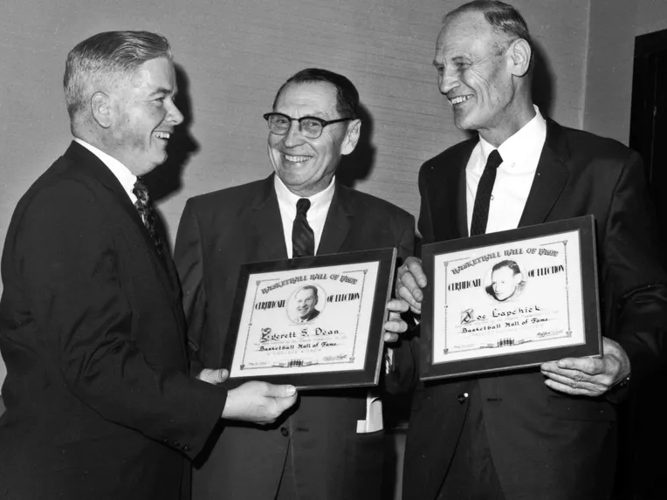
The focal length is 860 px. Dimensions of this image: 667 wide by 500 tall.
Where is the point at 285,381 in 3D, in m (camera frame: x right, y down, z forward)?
(-0.12, 0.33, 2.18)

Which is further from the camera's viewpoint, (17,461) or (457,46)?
(457,46)

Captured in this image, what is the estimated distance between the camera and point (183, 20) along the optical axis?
133 inches

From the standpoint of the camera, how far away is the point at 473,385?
2.26 m

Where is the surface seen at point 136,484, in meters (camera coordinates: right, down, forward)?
(-0.46, 0.55, 1.99)

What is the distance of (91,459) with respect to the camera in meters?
1.93

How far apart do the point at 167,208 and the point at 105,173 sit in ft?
4.35

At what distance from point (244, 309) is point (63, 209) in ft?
1.99

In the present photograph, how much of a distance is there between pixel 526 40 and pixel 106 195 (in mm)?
1306

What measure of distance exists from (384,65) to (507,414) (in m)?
2.01

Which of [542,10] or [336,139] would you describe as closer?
[336,139]

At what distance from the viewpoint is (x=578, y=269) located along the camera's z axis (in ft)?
6.64

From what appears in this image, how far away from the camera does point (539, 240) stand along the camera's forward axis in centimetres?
209

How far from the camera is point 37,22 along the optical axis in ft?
10.3

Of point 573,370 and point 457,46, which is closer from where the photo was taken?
point 573,370

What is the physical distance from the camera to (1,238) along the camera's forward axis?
3155 mm

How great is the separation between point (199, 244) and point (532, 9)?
2295mm

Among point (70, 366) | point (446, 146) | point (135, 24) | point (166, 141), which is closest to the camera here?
point (70, 366)

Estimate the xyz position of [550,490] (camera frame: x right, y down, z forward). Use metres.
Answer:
(0.55, 0.61, 2.16)

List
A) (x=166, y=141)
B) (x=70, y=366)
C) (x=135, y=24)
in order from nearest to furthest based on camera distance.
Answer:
(x=70, y=366) → (x=166, y=141) → (x=135, y=24)

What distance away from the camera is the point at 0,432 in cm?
199

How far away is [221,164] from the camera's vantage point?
137 inches

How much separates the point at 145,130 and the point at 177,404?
2.32 feet
